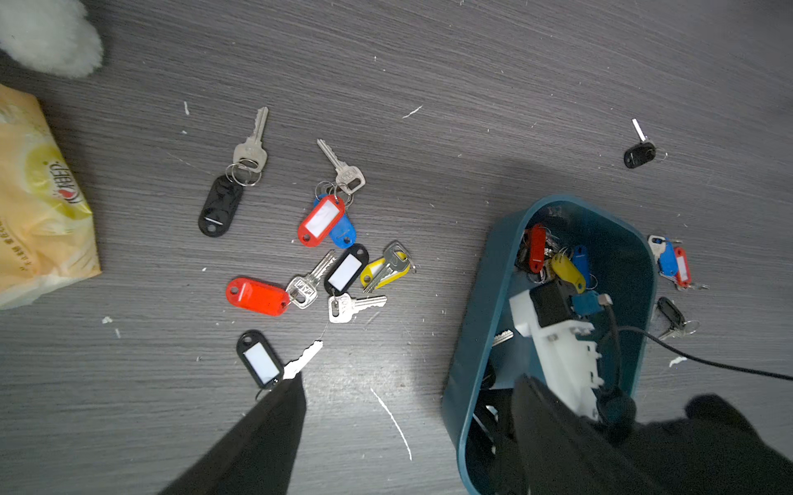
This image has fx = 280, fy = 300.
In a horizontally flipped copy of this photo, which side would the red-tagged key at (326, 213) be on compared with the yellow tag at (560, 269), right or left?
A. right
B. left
A.
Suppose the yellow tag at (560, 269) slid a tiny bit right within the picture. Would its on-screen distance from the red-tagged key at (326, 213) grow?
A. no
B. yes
B.
